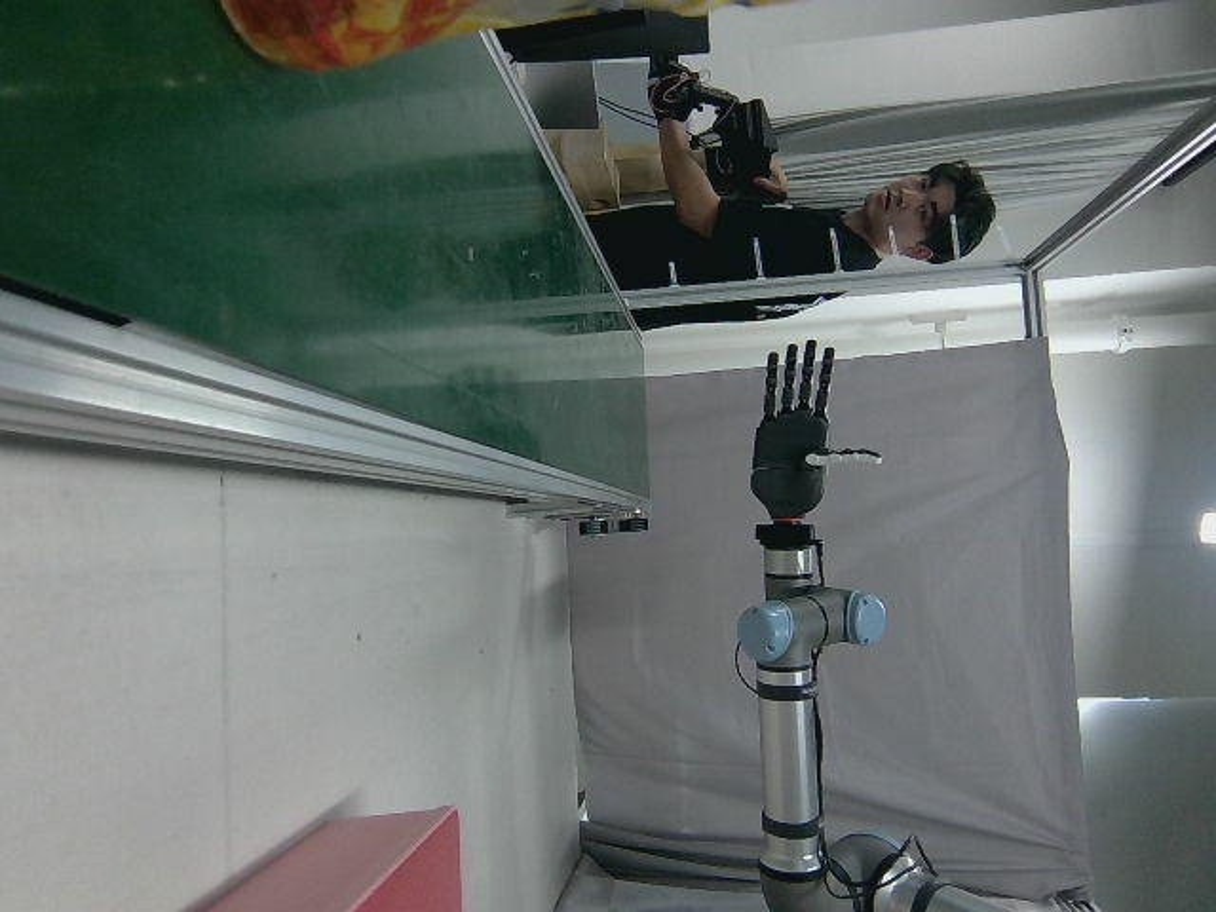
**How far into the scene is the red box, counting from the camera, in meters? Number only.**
0.593

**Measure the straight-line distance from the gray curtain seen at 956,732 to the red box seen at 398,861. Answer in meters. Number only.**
1.324

